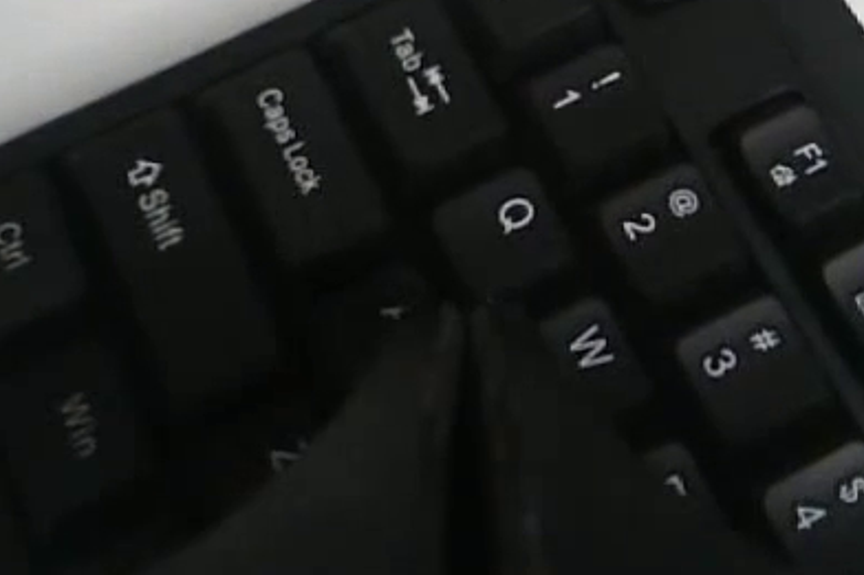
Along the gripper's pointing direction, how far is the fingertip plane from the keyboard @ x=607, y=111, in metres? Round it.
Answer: about 0.03 m
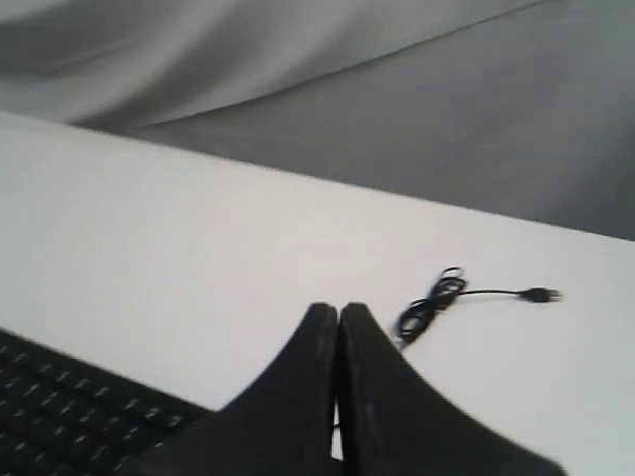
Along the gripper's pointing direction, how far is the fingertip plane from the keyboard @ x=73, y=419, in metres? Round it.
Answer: about 0.20 m
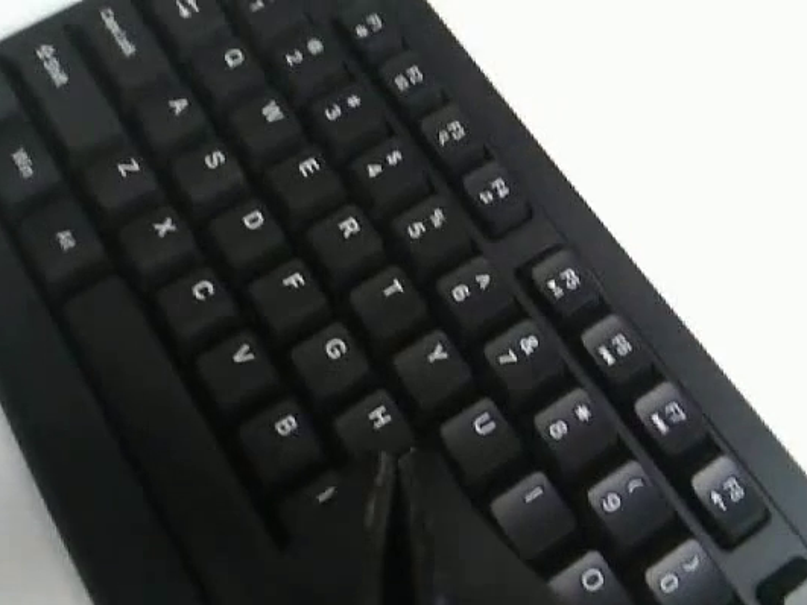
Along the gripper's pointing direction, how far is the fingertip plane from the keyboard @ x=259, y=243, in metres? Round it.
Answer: about 0.07 m
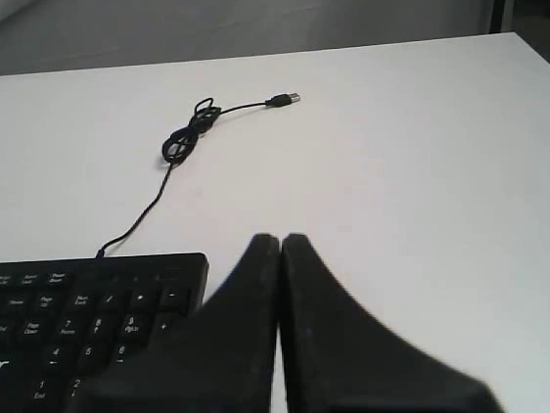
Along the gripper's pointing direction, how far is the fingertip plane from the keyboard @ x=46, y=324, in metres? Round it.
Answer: about 0.13 m
